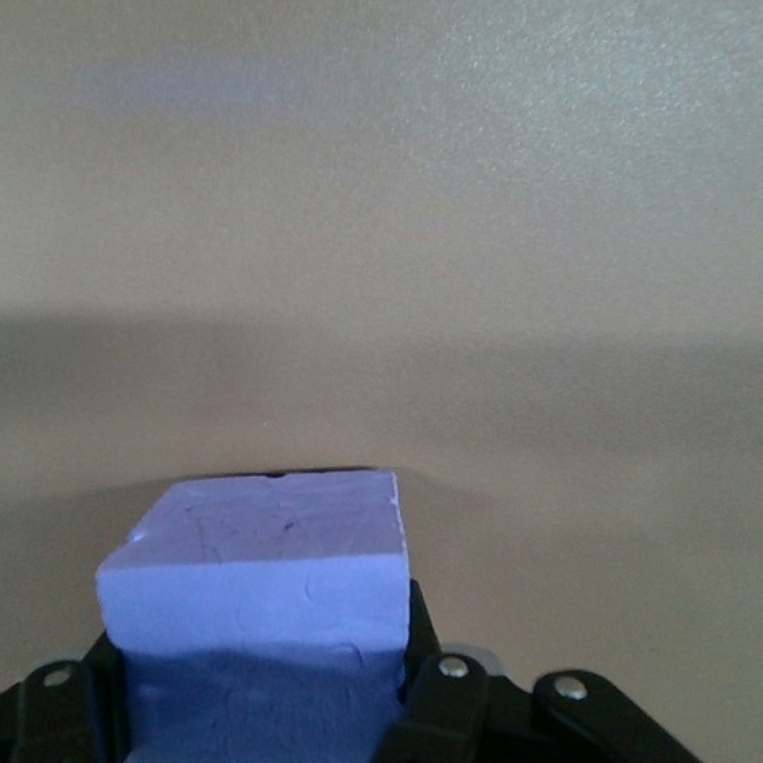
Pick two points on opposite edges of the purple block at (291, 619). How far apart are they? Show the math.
Real span ≈ 5.9 cm
Opposite edges: (107, 627), (407, 614)
Span in the image = sqrt((407 - 107)^2 + (627 - 614)^2) = 300 px
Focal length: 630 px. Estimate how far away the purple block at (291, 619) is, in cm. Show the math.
Depth = focal length * real span / span in the image = 630 * 5.9 / 300 = 12.4 cm
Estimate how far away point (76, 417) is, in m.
0.173
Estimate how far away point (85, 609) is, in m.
0.188
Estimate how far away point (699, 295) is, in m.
0.168
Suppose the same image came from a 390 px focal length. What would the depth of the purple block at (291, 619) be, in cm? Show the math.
Depth = focal length * real span / span in the image = 390 * 5.9 / 300 = 7.7 cm
